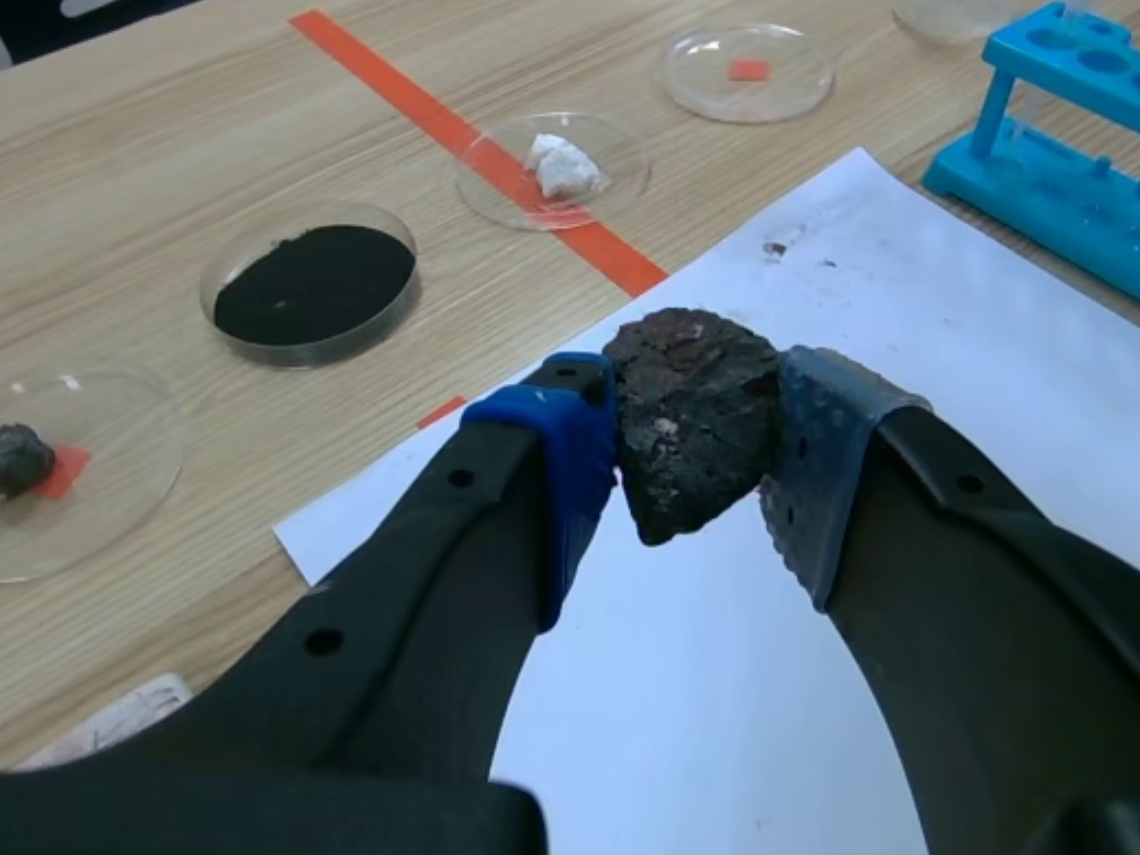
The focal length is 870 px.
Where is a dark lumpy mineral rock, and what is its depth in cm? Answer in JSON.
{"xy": [699, 376], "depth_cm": 14.4}
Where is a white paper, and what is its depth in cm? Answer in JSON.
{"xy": [695, 730], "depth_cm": 24.2}
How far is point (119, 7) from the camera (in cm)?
107.5
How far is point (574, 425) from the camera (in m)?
0.121
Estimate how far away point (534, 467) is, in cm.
11.3
